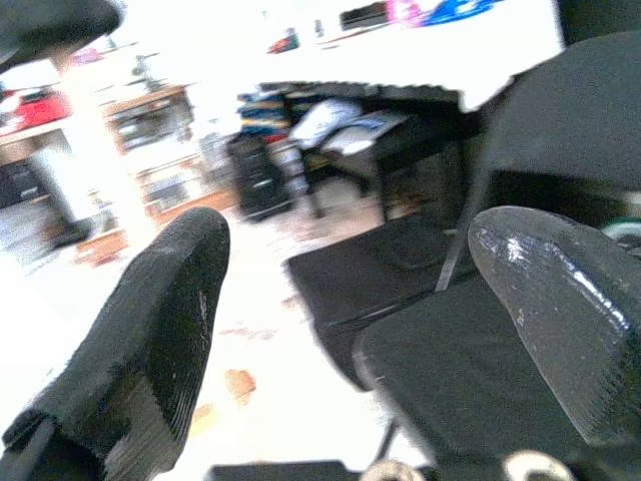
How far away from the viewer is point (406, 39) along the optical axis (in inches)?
37.46

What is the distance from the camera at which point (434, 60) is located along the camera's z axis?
0.896 meters

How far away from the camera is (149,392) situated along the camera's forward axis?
0.062m

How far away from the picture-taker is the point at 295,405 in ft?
3.313

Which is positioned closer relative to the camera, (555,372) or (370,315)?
(555,372)

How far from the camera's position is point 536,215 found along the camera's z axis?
0.085 metres

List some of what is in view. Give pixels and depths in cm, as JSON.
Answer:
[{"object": "white tablecloth", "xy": [401, 51], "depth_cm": 97.8}]

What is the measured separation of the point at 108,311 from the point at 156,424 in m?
0.020

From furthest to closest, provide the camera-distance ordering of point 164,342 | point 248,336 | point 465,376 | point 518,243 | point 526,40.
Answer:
point 248,336 > point 526,40 > point 465,376 > point 518,243 > point 164,342

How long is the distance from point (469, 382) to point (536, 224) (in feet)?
1.603

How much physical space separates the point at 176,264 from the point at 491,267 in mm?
71

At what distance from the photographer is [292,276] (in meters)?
1.106

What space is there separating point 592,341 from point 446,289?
63.5cm

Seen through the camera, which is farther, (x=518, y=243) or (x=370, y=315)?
(x=370, y=315)

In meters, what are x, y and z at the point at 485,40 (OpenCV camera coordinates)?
(0.326, -0.397, 0.799)

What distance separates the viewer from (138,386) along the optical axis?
0.060m

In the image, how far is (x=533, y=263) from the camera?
0.081 m

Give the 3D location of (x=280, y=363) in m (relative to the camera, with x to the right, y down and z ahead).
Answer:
(-0.117, 0.354, 1.144)
